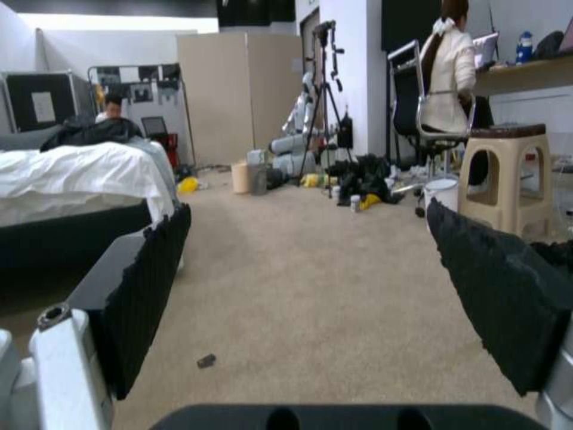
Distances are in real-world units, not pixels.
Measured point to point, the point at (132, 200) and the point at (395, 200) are 1.99 metres apart.
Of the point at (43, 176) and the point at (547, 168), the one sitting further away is the point at (547, 168).
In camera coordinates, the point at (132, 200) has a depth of 1.43 metres.
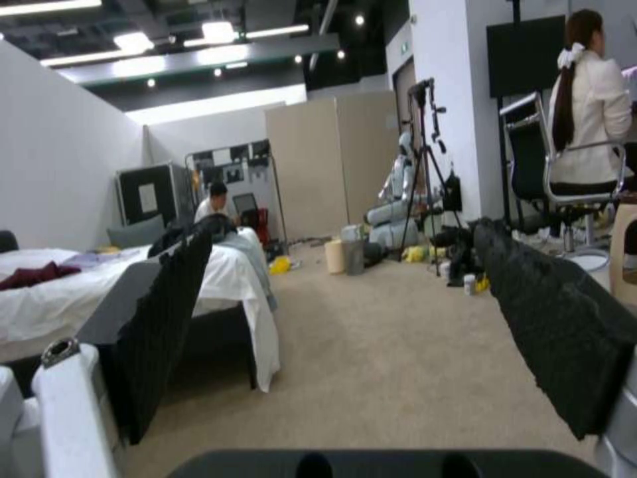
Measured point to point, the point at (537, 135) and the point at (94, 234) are 4.64 metres apart.
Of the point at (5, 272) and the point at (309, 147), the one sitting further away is the point at (309, 147).
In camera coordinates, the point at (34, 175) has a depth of 3.11 metres.
